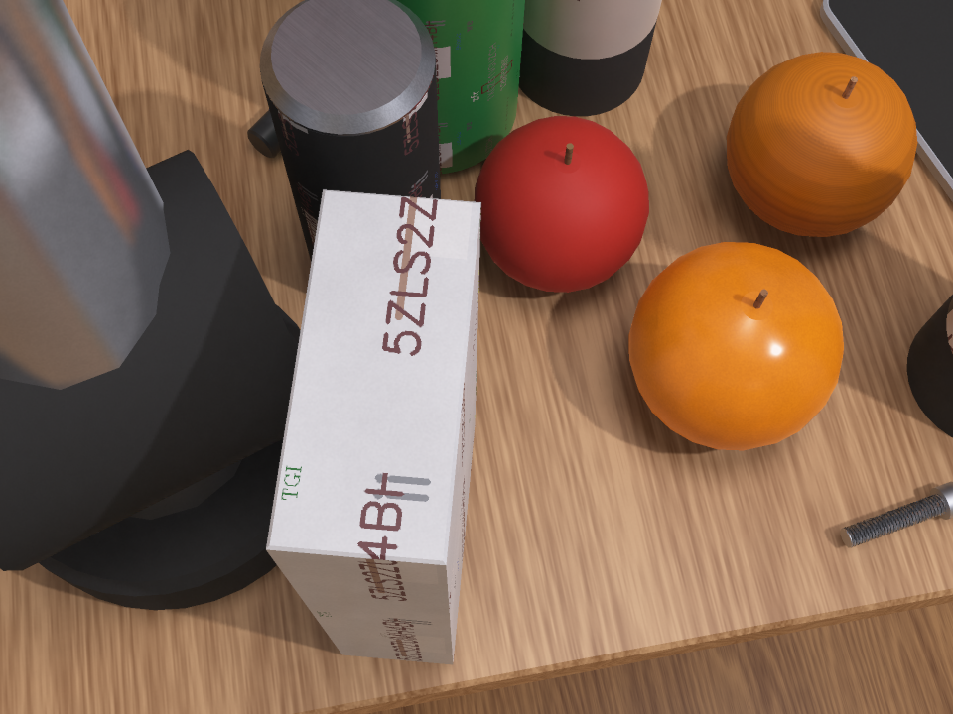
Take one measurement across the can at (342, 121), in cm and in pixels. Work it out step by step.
Physical span ≈ 5.1 cm
Edges: (278, 139), (436, 96)
Span in the image = √((436 − 278)² + (139 − 96)²) = 164 px
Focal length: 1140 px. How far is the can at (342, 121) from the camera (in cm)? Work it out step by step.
Depth = focal length × physical span / span in the image = 1140 × 5.1 / 164 = 35.5 cm
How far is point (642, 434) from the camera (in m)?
0.44
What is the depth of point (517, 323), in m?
0.45
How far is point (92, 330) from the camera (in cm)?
29.1
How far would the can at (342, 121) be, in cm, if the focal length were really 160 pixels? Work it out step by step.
Depth = focal length × physical span / span in the image = 160 × 5.1 / 164 = 5.0 cm
